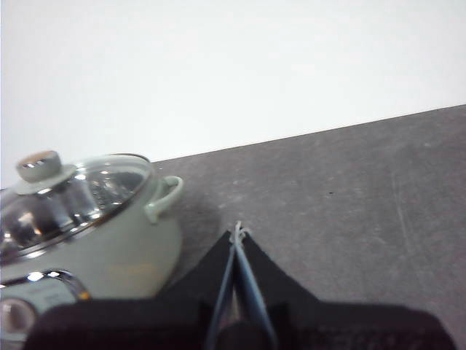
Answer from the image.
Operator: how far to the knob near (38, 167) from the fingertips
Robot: 31.9 cm
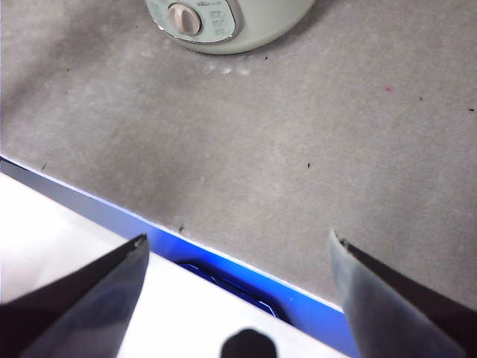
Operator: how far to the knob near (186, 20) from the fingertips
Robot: 32.2 cm
